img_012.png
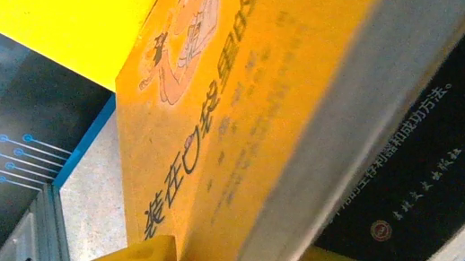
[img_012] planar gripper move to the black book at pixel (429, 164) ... Right 6.1 cm and up 1.6 cm.
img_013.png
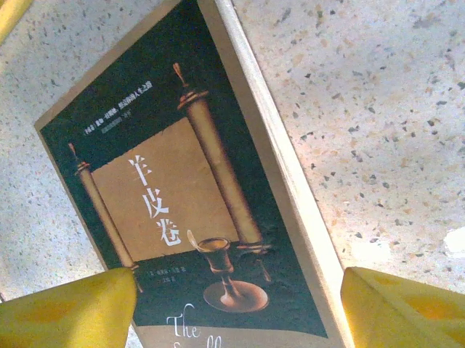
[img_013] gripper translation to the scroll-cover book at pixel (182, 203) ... Left 2.6 cm, up 0.2 cm and forward 4.7 cm.
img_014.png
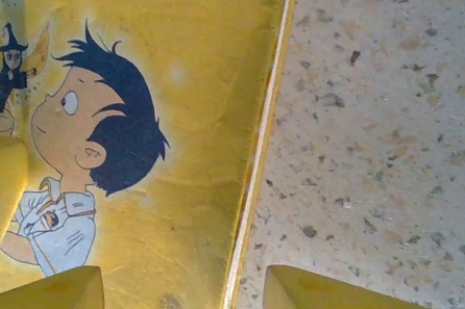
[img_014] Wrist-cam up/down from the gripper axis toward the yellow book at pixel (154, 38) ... Up.
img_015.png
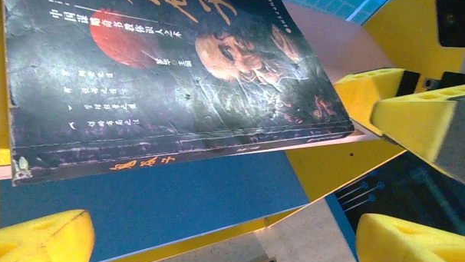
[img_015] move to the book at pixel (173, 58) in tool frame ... Left 2.5 cm, up 3.2 cm and forward 7.8 cm.
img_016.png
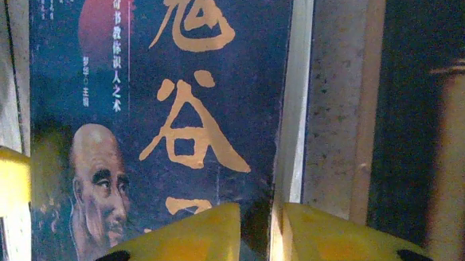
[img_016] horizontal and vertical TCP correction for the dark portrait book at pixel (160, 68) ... Left 3.4 cm and up 3.6 cm.
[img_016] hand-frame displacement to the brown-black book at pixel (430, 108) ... Right 4.7 cm, up 3.3 cm and forward 0.9 cm.
